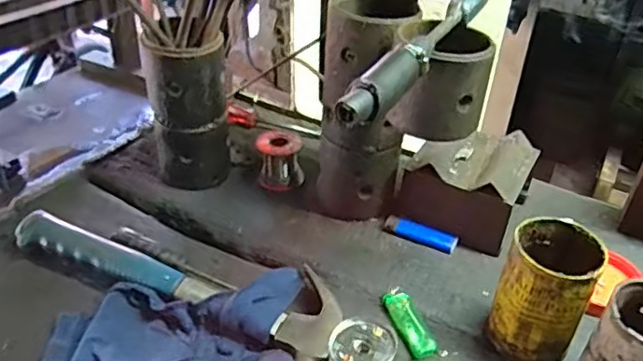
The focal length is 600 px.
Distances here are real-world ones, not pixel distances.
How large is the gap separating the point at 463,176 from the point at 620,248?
8.25 inches

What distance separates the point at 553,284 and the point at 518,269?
0.032 m

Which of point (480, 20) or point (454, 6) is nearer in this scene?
point (454, 6)

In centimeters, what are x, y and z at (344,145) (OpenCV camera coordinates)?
(2.5, -3.7, 62.8)

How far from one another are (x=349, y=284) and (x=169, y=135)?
0.838ft

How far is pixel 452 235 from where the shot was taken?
2.095ft

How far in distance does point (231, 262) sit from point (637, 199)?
446mm

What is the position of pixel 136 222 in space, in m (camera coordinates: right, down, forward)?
(-0.198, 0.046, 0.666)

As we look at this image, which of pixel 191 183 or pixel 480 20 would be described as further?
pixel 480 20

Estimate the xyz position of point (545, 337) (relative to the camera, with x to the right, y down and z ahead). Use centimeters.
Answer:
(19.0, 13.3, 48.9)

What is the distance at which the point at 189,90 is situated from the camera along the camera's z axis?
0.630 meters

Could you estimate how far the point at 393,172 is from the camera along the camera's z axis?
2.161 ft

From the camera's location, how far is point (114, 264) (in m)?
0.572

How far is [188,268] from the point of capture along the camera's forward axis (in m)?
0.600

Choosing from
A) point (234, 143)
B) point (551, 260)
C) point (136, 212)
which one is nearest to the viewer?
point (551, 260)

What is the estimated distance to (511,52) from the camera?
3.649ft

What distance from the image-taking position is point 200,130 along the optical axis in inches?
26.20

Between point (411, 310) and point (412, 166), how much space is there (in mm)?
161

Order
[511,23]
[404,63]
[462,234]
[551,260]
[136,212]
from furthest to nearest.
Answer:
1. [511,23]
2. [136,212]
3. [462,234]
4. [551,260]
5. [404,63]

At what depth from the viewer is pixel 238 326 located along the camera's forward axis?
0.529 metres

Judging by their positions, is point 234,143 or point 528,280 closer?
point 528,280

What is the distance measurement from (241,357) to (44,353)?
166mm

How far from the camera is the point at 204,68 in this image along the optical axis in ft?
2.040
